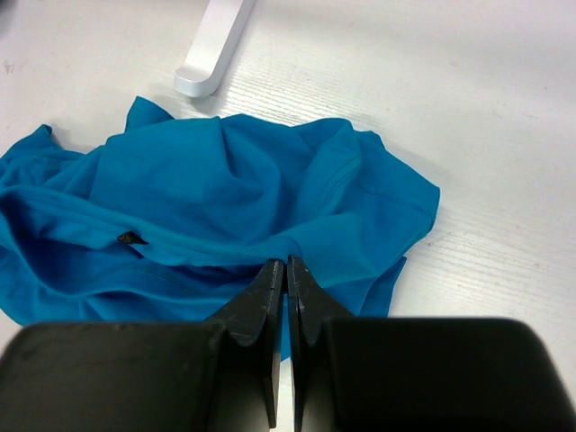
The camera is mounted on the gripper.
lens-to-spot at pixel (349,126) distance (cm) ... 23.7
distance from camera to the spot at pixel (346,238) (cm) ... 20.5
distance between the spot at pixel (349,126) and the spot at pixel (346,238) (cm) ... 8.0
depth at the spot at pixel (211,61) (cm) ... 29.8
range the spot at pixel (211,61) to the spot at pixel (441,241) (cm) ... 23.6
farther from viewpoint the spot at pixel (144,238) vs the spot at pixel (552,204) ... spot at pixel (552,204)
the spot at pixel (441,241) depth (cm) ... 26.8
sensor-to-spot at pixel (561,358) distance (cm) ... 24.7
